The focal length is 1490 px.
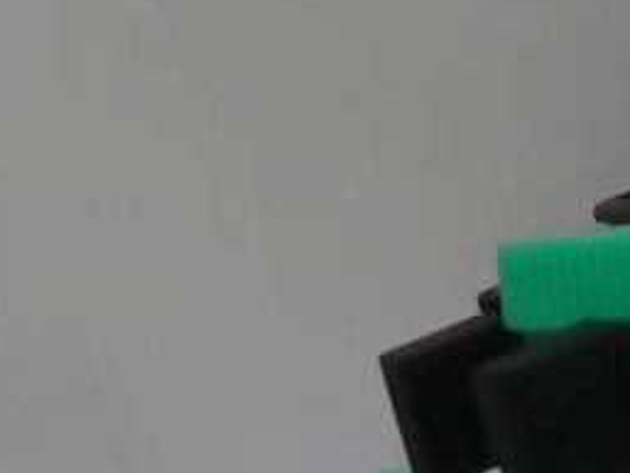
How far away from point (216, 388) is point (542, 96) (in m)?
0.317

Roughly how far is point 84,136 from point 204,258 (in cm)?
7.8

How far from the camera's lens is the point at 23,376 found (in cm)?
53.3

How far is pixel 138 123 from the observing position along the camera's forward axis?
0.587 m

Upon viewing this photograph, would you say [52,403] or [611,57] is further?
[611,57]

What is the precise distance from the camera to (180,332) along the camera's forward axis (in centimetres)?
59.5

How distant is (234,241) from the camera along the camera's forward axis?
2.046ft

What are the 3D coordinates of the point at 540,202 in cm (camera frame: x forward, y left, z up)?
(82.2, -12.4, 1.9)

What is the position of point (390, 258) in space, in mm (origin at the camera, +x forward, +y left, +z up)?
(709, -36, -10)

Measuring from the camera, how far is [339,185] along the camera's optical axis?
26.90 inches

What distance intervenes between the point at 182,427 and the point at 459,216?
0.737 ft

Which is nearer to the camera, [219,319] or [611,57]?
[219,319]

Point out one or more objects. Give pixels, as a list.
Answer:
- cap (587,283)

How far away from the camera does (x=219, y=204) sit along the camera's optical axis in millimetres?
619

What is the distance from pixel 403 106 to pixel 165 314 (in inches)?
7.72

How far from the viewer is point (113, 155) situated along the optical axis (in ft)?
1.886

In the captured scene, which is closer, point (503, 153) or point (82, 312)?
point (82, 312)

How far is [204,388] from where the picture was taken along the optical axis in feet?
1.979
